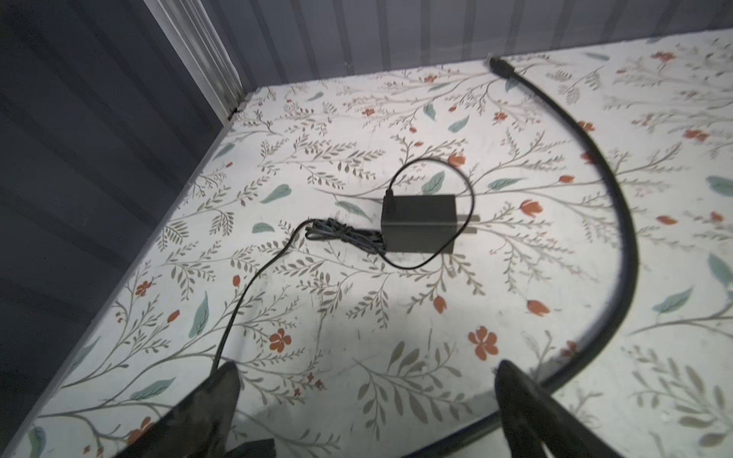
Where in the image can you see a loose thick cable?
(628, 237)

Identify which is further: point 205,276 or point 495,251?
point 205,276

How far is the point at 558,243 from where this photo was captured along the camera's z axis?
17.6cm

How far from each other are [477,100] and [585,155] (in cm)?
11.8

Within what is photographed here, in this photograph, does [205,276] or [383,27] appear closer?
[205,276]

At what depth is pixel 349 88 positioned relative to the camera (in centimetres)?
34.8

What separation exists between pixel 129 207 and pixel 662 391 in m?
0.467

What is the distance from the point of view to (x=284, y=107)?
0.350 meters

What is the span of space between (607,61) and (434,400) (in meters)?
0.374

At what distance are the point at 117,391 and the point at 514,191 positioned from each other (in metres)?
0.316

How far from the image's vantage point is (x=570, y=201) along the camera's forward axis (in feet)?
0.633

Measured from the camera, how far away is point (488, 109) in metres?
0.271

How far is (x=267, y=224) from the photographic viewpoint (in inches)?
9.21

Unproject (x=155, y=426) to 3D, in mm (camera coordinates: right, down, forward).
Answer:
(-54, 47, 65)

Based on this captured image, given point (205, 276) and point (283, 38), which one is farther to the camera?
point (283, 38)

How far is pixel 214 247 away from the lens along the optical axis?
0.230 metres

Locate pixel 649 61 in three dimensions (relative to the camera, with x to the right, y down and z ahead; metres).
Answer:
(0.297, -0.164, 0.270)

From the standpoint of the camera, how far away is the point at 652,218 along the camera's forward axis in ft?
0.572
